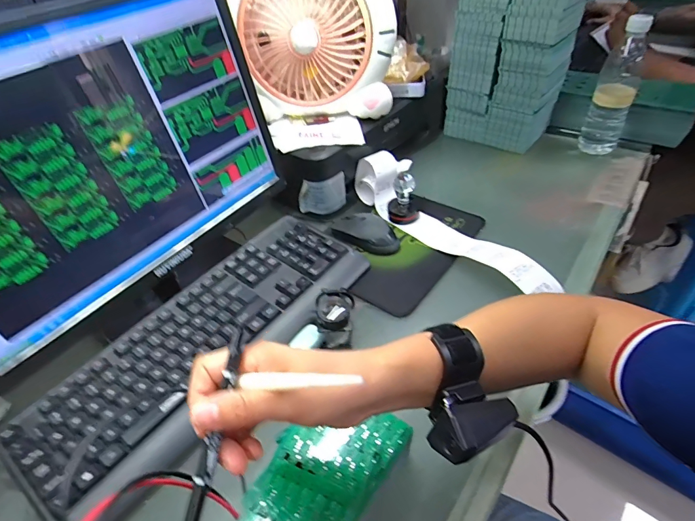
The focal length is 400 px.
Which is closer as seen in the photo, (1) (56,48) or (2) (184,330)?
(1) (56,48)

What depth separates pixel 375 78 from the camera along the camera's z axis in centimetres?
62.3

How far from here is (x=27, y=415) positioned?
1.369 feet

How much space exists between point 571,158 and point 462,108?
0.228m

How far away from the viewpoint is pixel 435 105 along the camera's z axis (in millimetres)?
826

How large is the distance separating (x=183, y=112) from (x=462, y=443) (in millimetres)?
466

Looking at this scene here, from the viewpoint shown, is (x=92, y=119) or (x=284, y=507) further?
(x=92, y=119)

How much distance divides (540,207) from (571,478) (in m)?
0.965

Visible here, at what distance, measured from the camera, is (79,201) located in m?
0.427

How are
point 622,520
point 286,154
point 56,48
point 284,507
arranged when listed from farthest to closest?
point 622,520
point 286,154
point 56,48
point 284,507

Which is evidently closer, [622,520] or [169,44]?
[169,44]

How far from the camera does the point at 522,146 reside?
0.783 meters

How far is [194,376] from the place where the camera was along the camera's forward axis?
25.8cm

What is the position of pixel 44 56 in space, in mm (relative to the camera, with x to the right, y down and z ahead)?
(-281, -189, 375)

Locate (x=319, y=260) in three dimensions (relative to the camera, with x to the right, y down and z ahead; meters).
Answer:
(-0.038, 0.000, 0.566)

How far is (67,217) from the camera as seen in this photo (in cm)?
42.3

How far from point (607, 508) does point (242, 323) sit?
4.146ft

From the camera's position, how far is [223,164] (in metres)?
0.555

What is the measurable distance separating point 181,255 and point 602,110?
28.45 inches

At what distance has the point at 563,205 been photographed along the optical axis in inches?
26.08

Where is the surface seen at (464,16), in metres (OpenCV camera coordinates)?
(0.207, -0.431, 0.714)

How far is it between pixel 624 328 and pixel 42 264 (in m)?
0.551

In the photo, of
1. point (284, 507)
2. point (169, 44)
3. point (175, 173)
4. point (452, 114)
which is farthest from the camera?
point (452, 114)
